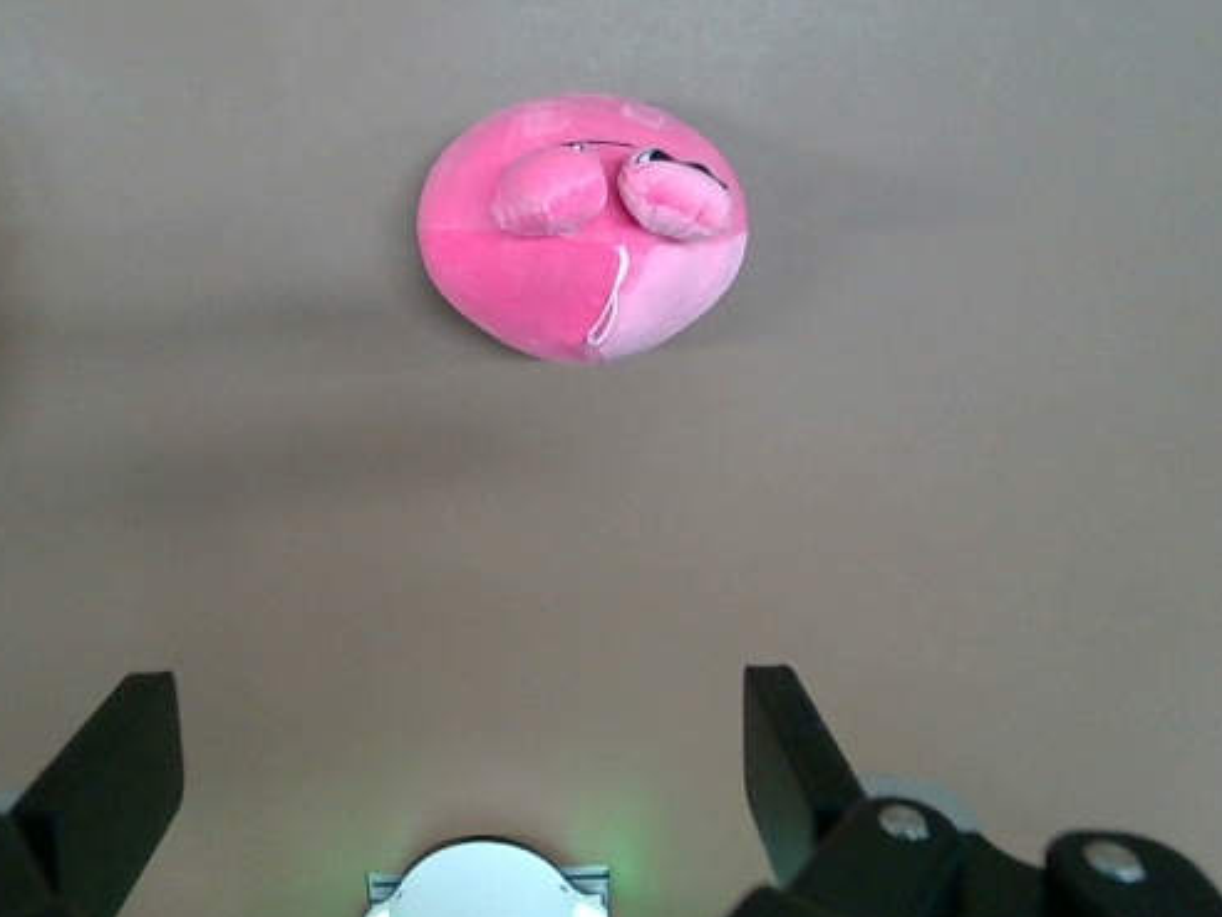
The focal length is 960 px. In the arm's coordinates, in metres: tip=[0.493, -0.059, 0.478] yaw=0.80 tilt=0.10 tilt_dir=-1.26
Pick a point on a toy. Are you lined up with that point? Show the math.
Toy: at (578, 221)
Spot straight below the gripper: (529, 314)
Gap right in the image ~ 0.026 m
Gap up in the image ~ 0.055 m
Image right, in the arm's axes = (cos(yaw), sin(yaw)) = (cos(0.80), sin(0.80)) = (0.697, 0.717)
Image up, in the arm's axes = (-sin(yaw), cos(yaw)) = (-0.717, 0.697)
Move = gap right * image right + gap up * image up = 0.026 * (0.697, 0.717) + 0.055 * (-0.717, 0.697) = (-0.021, 0.057) m
Goal = tip + move = (0.493, -0.059) + (-0.021, 0.057) = (0.472, -0.002) m
Length of the move = sqrt((-0.021)**2 + 0.057**2) = 0.061 m
Lined up (within 0.02 m)? 0.061 >= 0.02, so no
